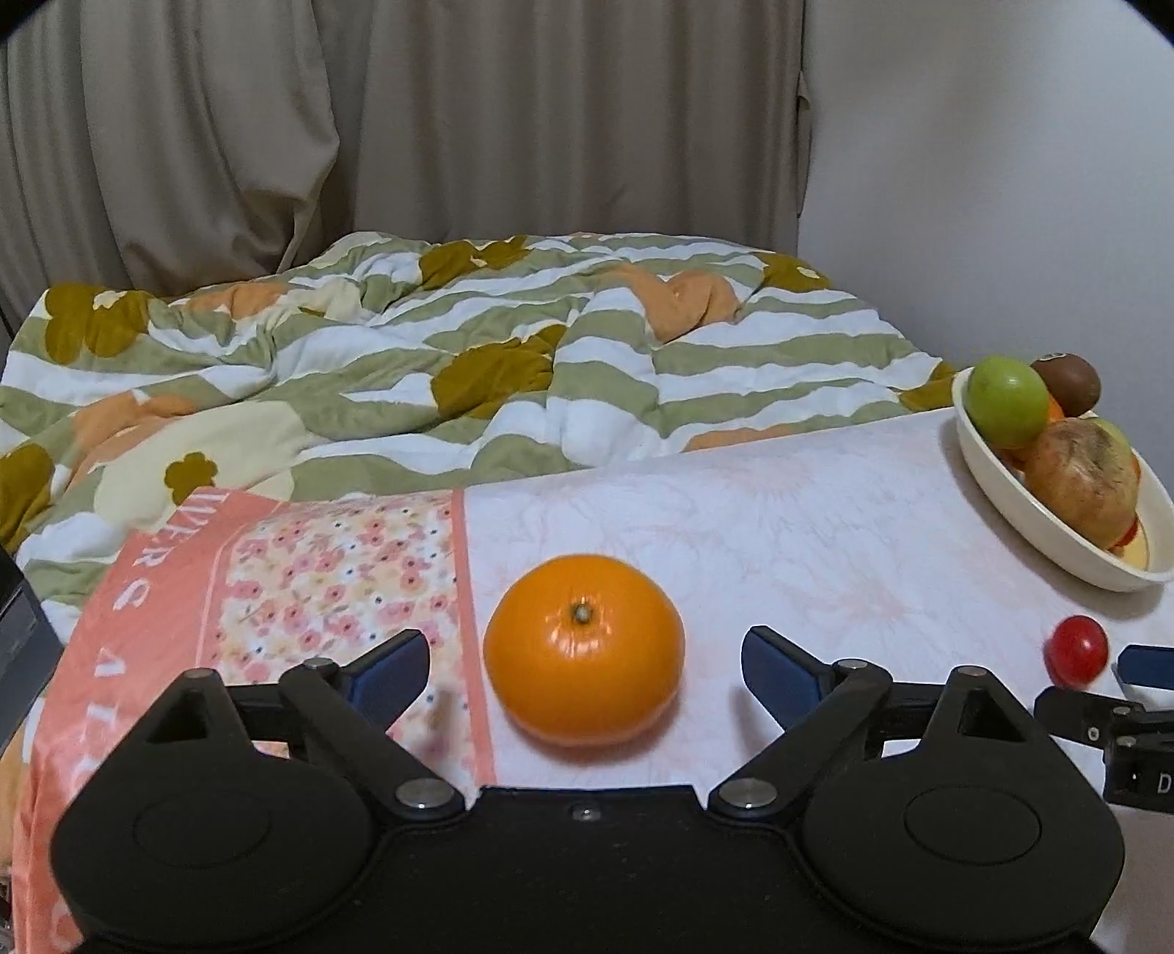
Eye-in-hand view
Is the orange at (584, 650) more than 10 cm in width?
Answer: no
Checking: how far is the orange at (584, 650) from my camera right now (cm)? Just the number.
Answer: 13.9
